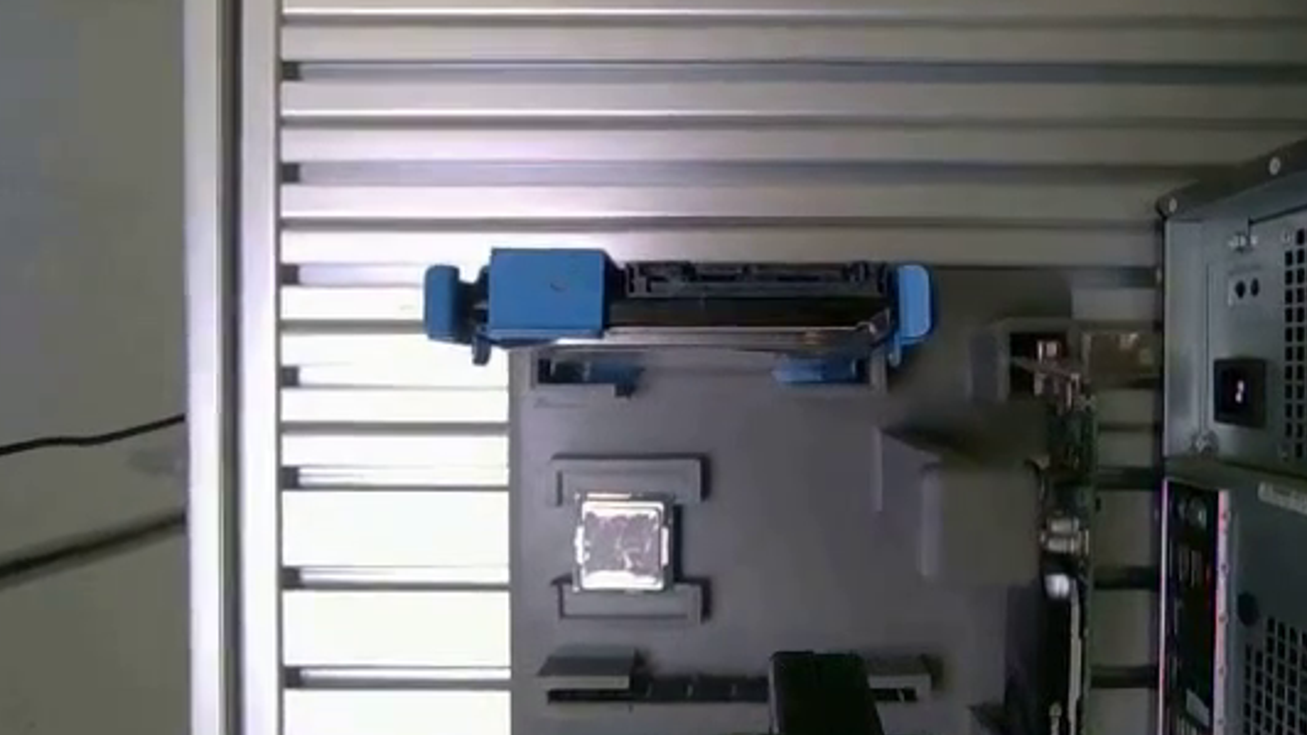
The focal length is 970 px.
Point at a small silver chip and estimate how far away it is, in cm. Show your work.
Position in the image: (625, 532)
Edge pixels: (575, 541), (669, 545)
Apparent span = √((669 − 575)² + (545 − 541)²) = 94 px
Actual span ≈ 3.5 cm
Distance from the camera = focal length × actual span / apparent span = 970 × 3.5 / 94 = 36.1 cm
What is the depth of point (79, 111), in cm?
117.5
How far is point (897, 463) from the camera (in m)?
0.340
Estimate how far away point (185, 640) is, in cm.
116.5
